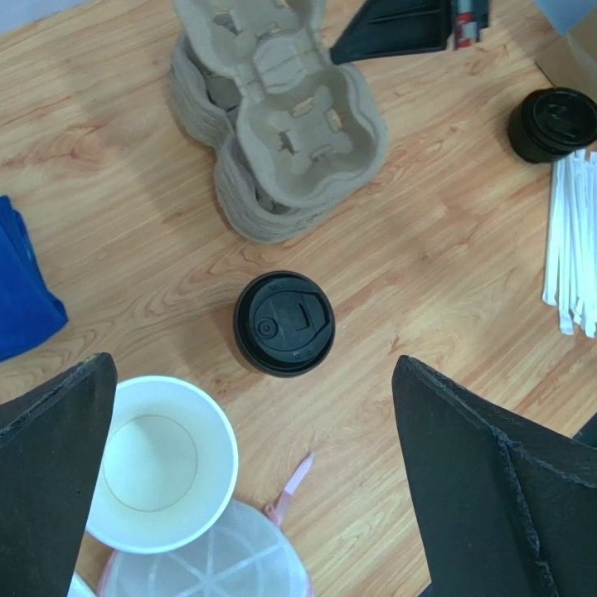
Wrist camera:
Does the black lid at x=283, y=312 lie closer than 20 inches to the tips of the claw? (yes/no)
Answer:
Yes
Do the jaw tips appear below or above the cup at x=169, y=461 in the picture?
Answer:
Above
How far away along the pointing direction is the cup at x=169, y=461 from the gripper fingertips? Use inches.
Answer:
2.7
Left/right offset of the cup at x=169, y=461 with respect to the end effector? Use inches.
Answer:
left by 2.3
